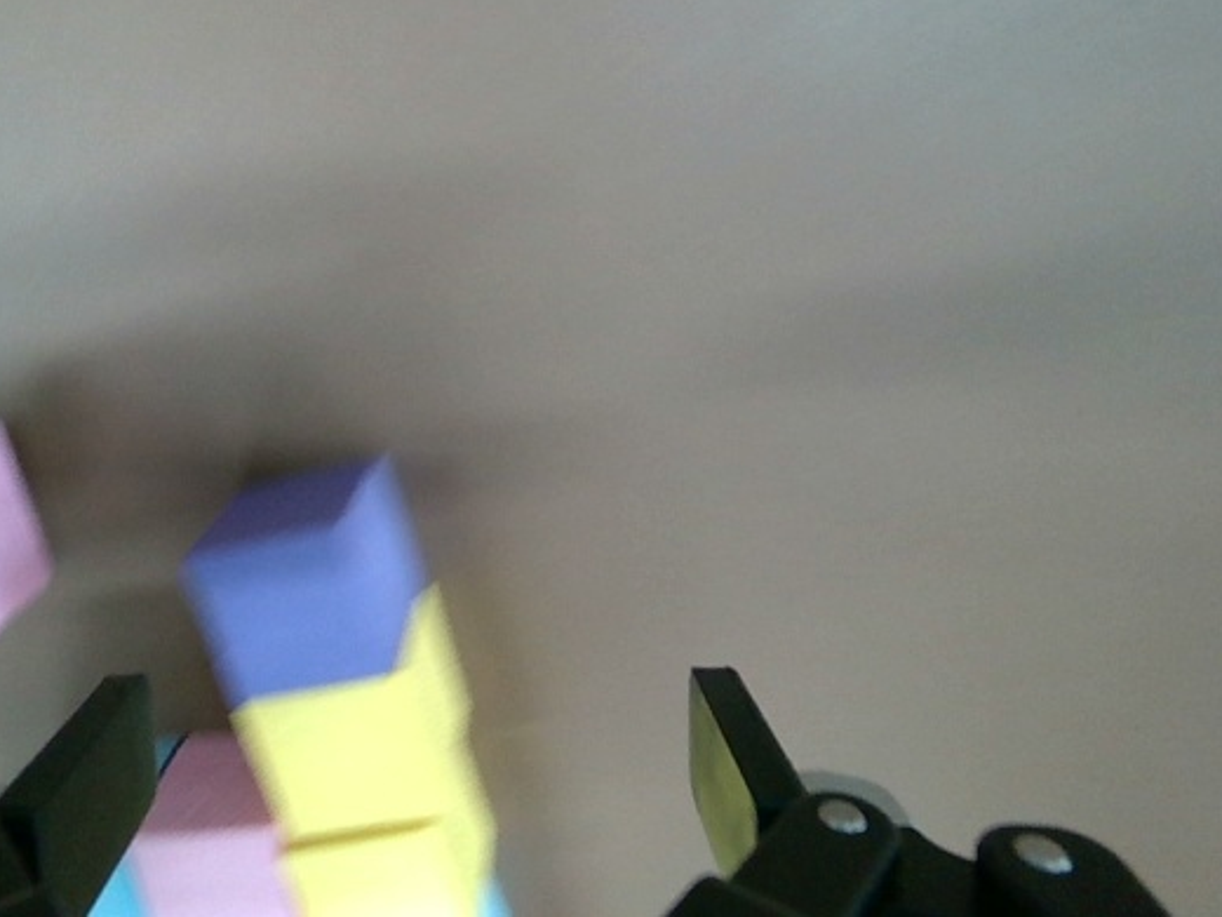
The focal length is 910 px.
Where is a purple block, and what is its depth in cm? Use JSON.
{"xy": [306, 577], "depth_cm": 31.1}
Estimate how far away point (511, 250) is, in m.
0.331
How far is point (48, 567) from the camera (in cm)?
38.2
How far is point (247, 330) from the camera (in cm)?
34.8
